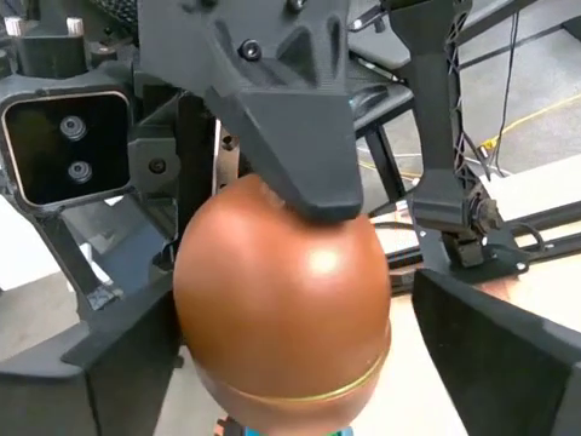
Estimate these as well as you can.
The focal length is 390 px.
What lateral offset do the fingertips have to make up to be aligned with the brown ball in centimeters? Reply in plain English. Estimate: 0.8 cm to the left.
